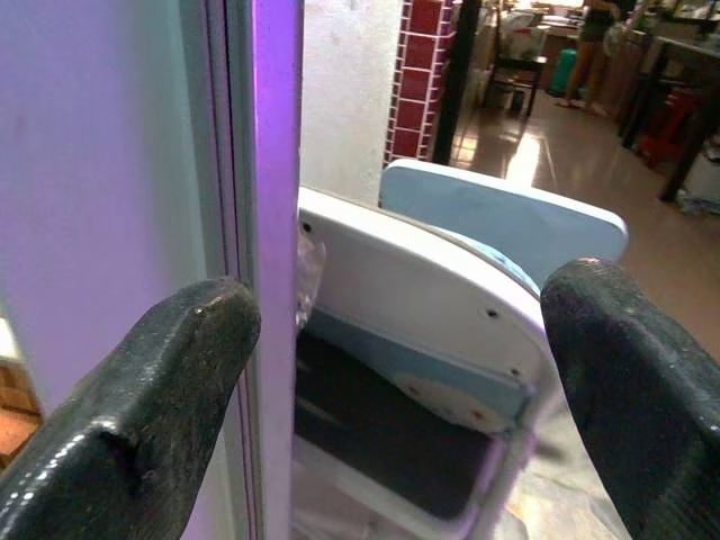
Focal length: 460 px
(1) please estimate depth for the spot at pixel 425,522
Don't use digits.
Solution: Fifty centimetres.
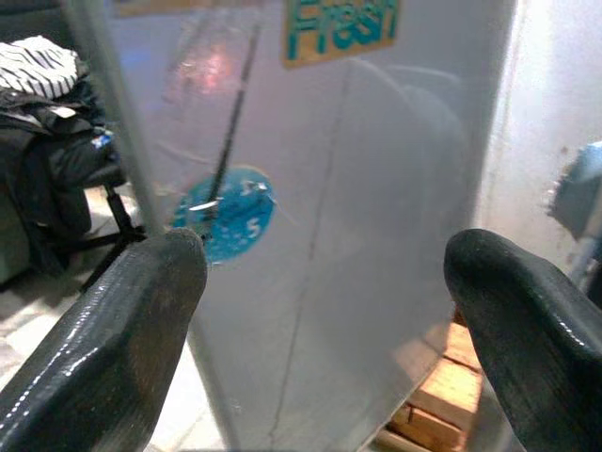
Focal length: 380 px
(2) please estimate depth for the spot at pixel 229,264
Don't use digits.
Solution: Twenty-seven centimetres.
